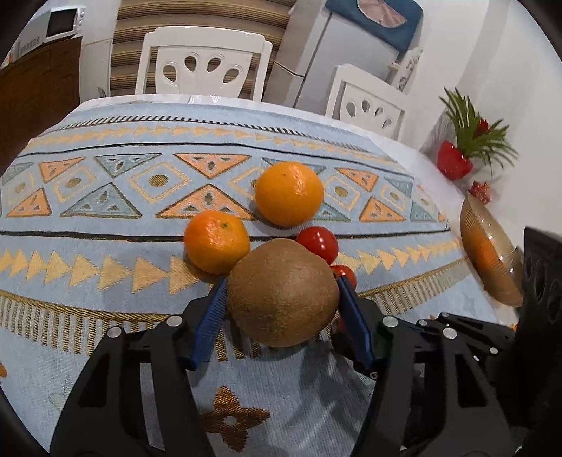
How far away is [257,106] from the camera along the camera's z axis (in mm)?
410

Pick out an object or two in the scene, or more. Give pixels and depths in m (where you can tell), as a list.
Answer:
- glass bowl (492, 253)
- table (88, 218)
- mandarin (217, 242): 0.125 m
- large orange (289, 193): 0.164 m
- kiwi (283, 292): 0.093 m

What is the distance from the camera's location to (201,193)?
0.183 m

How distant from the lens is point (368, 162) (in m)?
0.330

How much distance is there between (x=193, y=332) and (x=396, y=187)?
34.9cm

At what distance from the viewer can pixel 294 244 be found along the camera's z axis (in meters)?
0.115

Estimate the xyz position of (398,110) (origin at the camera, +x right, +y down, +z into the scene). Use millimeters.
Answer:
(439, -430, 642)

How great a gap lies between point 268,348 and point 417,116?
3.115ft

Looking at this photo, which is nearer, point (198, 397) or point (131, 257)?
point (198, 397)

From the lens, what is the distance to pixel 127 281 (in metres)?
0.113

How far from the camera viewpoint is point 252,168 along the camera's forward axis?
0.225m

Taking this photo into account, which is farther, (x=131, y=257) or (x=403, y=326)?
(x=131, y=257)

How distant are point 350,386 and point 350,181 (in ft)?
0.774

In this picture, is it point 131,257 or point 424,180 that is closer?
point 131,257

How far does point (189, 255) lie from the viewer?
0.420 feet

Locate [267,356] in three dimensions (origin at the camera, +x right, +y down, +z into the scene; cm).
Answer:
(-0.8, 8.0, 11.5)

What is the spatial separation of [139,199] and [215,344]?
132mm

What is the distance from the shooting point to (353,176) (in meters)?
0.281
